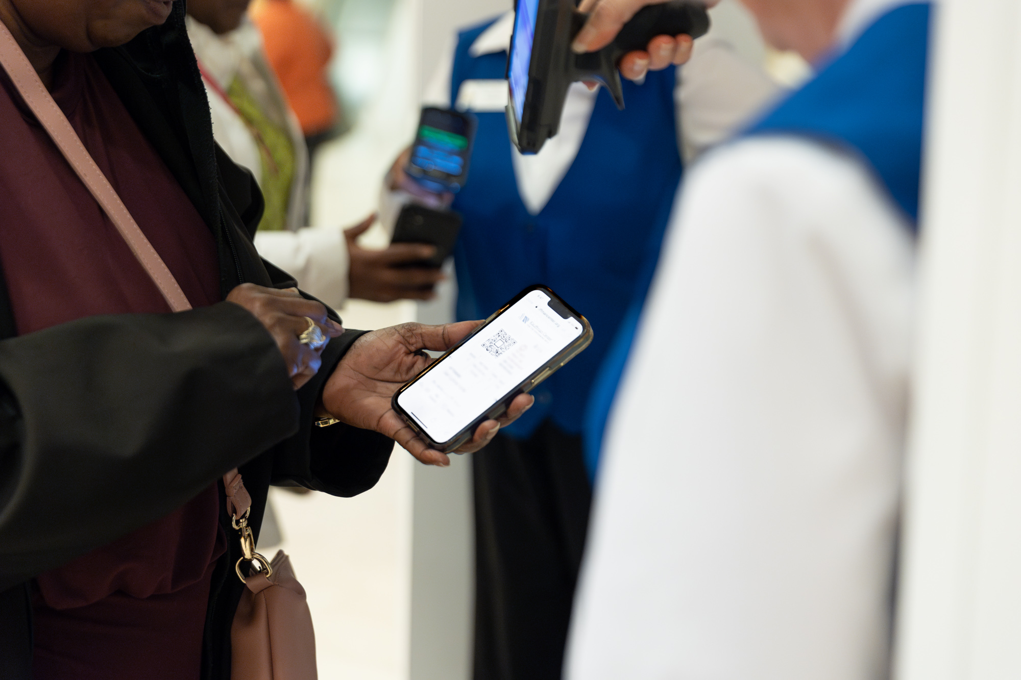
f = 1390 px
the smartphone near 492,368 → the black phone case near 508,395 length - 2.4 cm
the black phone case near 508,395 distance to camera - 94.4 cm
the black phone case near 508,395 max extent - 13.8 cm
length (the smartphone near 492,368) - 13.6 cm
